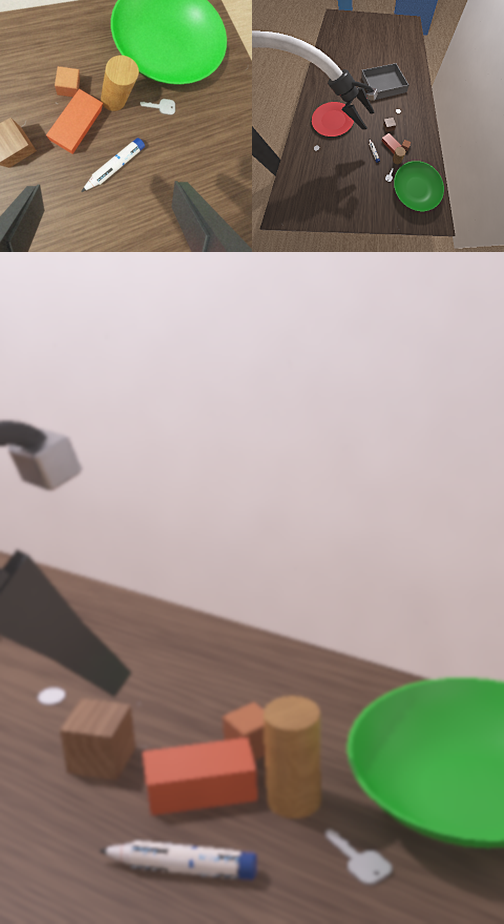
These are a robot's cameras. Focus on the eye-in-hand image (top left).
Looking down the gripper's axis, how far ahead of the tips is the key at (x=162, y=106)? 222 millimeters
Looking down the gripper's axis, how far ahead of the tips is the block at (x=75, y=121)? 168 millimeters
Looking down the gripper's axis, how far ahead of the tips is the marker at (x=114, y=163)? 150 millimeters
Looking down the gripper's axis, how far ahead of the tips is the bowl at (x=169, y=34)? 301 millimeters
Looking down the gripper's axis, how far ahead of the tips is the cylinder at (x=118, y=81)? 149 millimeters
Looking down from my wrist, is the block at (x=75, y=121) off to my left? yep
